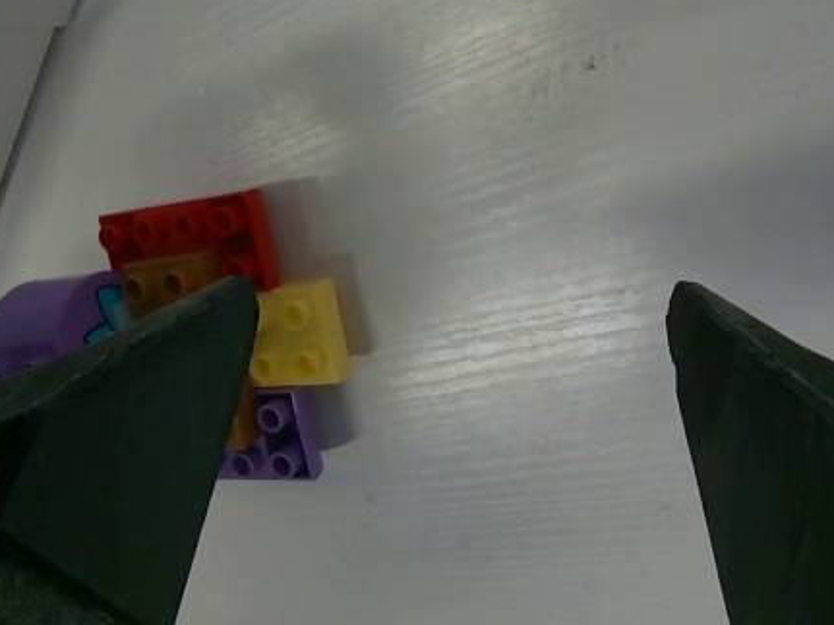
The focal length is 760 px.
For the red lego seen at (227, 225) to line up with the gripper, a person would need to move it in this view to the right.
Horizontal side of the fingertips where the yellow brick seen at (300, 341) appears: left
The answer for where the red lego seen at (227, 225) is vertically in the image relative to the yellow brick seen at (300, 341) is up.
